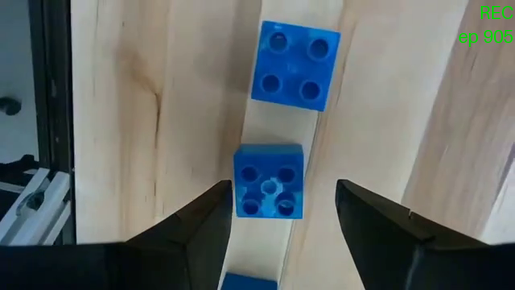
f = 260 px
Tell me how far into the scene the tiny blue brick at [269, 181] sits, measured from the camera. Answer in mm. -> 116
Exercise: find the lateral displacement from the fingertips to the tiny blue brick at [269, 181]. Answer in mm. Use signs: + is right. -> -8
